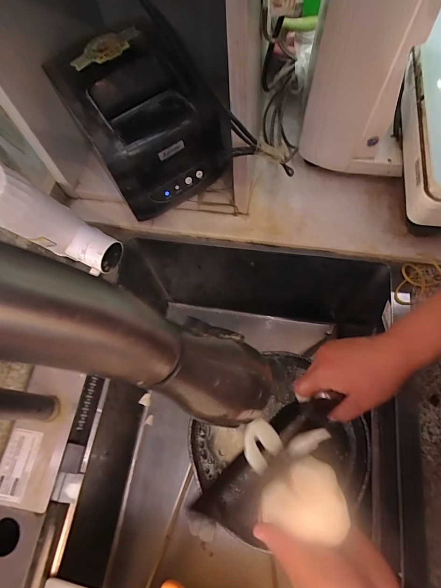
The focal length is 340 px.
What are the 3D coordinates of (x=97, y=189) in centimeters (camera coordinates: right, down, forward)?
(-18.2, -15.6, 49.9)

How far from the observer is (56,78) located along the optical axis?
0.36 m

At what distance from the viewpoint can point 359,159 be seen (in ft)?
1.46

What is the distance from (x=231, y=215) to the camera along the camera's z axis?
0.48 metres

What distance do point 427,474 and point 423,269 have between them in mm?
241

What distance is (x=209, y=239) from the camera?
0.48 metres

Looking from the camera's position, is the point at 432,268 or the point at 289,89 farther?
the point at 289,89

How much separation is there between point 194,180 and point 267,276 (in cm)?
19.6

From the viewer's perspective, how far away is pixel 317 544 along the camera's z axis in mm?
286

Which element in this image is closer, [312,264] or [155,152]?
[155,152]

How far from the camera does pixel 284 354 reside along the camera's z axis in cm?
48.8

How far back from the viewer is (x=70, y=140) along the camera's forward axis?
0.46 m

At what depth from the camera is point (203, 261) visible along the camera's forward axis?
1.747ft

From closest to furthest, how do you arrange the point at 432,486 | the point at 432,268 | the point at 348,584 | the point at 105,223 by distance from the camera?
the point at 348,584 → the point at 432,486 → the point at 432,268 → the point at 105,223

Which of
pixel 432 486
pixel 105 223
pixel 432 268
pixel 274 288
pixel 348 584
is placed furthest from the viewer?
pixel 274 288

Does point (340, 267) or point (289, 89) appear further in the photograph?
point (289, 89)

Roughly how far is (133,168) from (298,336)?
0.45 m

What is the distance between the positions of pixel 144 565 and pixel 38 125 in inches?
25.16

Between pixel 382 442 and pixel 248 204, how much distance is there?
0.36m

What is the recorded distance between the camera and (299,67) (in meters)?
0.51

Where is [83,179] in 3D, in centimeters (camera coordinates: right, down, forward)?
(-20.0, -16.8, 49.2)

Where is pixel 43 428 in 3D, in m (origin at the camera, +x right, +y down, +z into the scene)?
(-0.206, 0.157, 0.391)

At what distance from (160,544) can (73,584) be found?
18.9 centimetres
